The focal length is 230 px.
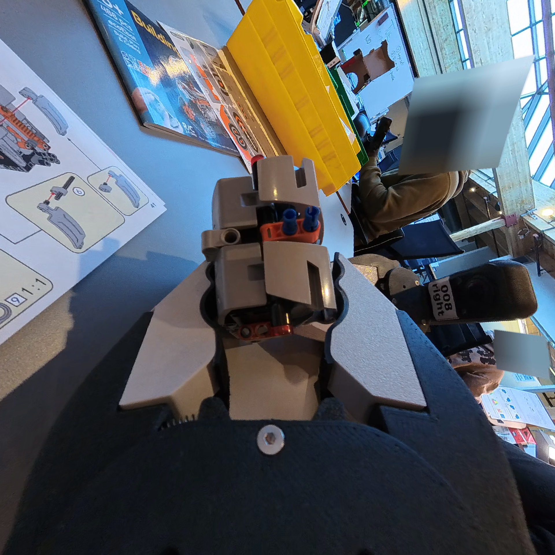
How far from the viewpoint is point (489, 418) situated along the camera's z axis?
187.3 centimetres

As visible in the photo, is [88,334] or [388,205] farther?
[388,205]

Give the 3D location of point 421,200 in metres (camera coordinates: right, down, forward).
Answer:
(0.581, -0.311, 0.940)

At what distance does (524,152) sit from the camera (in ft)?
16.241

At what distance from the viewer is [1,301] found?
0.086 m

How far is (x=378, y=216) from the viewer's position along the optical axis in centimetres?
100.5

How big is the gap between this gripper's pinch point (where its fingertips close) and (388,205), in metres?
0.972

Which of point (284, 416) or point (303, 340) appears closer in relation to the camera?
point (284, 416)

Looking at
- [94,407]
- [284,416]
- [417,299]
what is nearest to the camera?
[94,407]

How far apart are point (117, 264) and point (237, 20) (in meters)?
0.583

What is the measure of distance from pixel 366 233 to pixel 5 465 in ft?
3.996

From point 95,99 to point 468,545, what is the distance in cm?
24.5

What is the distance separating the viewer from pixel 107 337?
0.372 feet

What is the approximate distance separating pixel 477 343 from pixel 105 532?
190.4 centimetres

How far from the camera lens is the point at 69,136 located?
0.424 feet

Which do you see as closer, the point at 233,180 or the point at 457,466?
the point at 457,466

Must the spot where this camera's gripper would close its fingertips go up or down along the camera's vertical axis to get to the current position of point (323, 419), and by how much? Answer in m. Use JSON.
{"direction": "down", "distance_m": 0.049}

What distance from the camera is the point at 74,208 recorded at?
0.391 feet

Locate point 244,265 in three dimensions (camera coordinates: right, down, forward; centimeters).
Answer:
(-1.2, -0.4, 8.5)

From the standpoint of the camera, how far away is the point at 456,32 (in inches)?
184.97

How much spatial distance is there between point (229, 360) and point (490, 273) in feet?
0.678

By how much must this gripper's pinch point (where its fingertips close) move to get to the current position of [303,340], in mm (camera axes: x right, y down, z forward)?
(30, 84, 107)

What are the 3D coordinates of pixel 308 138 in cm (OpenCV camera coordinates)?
(5.3, -23.7, 39.7)

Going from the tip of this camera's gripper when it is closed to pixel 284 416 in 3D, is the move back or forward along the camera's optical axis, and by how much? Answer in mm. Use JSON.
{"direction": "forward", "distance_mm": 44}

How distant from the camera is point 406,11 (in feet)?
15.093

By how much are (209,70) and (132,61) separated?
13.7 cm

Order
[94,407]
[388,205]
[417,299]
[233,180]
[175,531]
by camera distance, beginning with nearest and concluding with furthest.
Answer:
1. [175,531]
2. [94,407]
3. [233,180]
4. [417,299]
5. [388,205]
